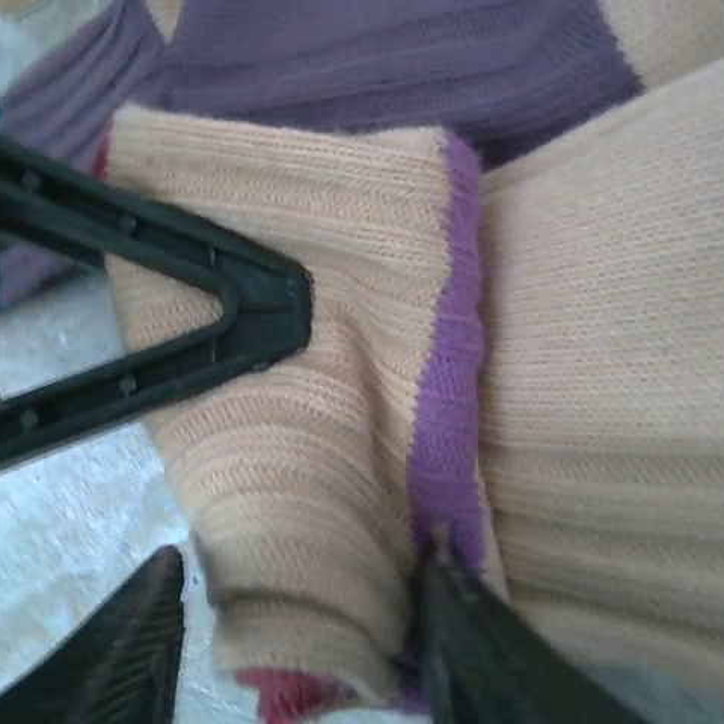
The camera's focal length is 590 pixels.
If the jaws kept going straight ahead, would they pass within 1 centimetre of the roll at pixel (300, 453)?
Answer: No.
